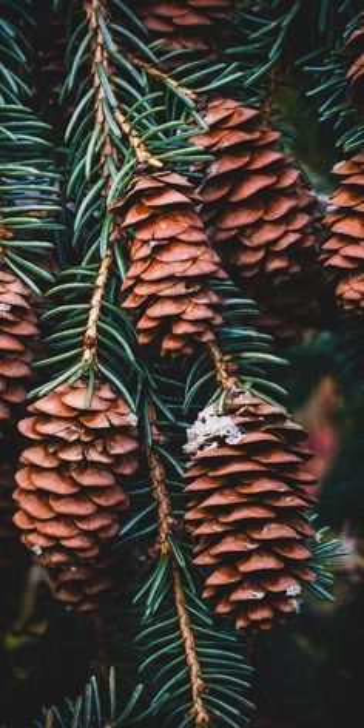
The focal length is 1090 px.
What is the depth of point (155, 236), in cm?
39.5
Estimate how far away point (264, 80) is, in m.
0.469
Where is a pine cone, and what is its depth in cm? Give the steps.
Pixel: (250, 509)
Endpoints: (241, 392), (259, 626)
Size in pixels = sqrt((259 - 241)**2 + (626 - 392)**2) = 235 px
True size ~ 8.2 cm
Depth = focal length * true size / size in pixels = 1090 * 8.2 / 235 = 38.0 cm
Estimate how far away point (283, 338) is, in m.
0.458
